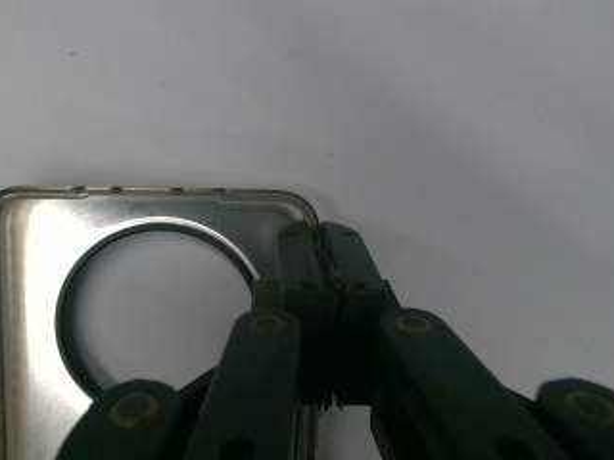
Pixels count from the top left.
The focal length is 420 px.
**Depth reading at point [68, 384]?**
Approximately 109mm.

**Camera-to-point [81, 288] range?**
It's 110mm away.

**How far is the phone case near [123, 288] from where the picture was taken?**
The camera is 111mm from the phone case near [123, 288].

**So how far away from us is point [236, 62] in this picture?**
110mm from the camera.

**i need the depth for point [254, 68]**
Roughly 111mm.

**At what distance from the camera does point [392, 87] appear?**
It's about 114mm away.

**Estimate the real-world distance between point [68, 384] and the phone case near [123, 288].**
It comes to 30mm.

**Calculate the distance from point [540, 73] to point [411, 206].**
It's about 50mm.

